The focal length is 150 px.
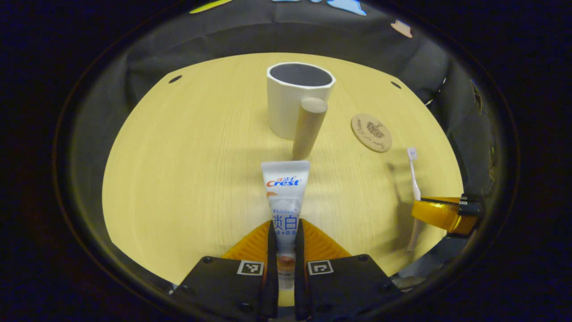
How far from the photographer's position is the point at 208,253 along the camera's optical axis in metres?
0.14

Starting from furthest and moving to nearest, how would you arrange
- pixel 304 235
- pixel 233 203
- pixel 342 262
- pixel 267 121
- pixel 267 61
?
pixel 267 61 → pixel 267 121 → pixel 233 203 → pixel 304 235 → pixel 342 262

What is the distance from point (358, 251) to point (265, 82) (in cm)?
40.4

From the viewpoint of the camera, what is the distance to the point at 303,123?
11.8 cm

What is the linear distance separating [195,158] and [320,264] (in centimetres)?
21.8

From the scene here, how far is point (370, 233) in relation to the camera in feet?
0.53

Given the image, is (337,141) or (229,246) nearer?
(229,246)

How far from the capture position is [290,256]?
0.10 metres

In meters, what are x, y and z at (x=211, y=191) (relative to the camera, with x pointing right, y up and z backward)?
(-0.100, -0.039, -0.172)

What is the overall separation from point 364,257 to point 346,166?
0.526 ft

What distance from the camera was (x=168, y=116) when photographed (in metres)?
0.22

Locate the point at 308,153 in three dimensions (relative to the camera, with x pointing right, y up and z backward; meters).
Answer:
(0.028, 0.017, -0.172)

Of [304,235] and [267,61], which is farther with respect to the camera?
[267,61]

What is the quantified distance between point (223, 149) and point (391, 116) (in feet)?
1.27

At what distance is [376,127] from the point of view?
0.24m

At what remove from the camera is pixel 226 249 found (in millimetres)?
142

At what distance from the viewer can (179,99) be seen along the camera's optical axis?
246mm

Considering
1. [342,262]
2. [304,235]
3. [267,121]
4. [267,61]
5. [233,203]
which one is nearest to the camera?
[342,262]

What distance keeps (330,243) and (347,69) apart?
55.1 cm

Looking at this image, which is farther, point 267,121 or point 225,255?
point 267,121

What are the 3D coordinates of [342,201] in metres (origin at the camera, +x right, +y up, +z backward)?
(0.078, -0.055, -0.180)

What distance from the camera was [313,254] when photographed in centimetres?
8.0

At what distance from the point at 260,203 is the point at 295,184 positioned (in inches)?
2.62
